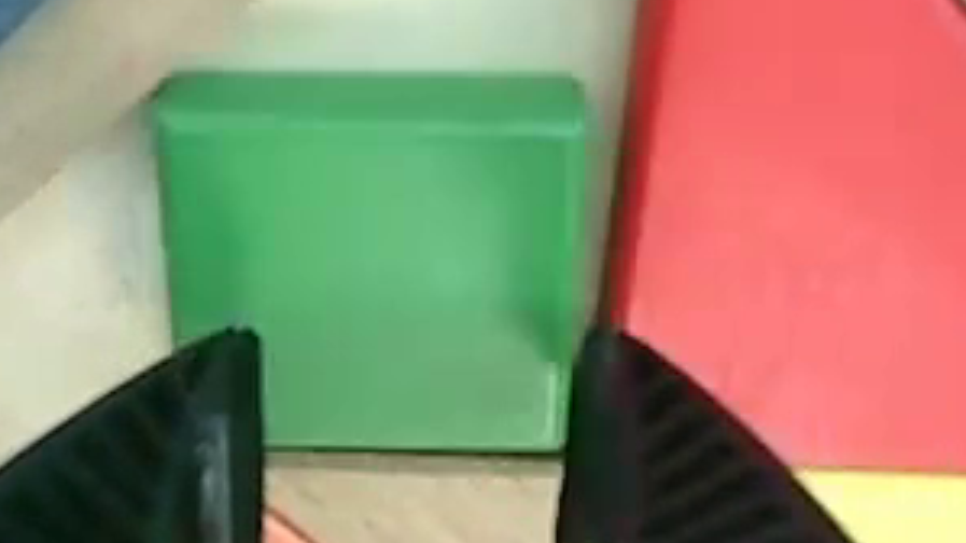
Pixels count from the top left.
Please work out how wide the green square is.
4 cm
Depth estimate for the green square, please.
12 cm
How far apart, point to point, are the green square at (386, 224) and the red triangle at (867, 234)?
4 cm
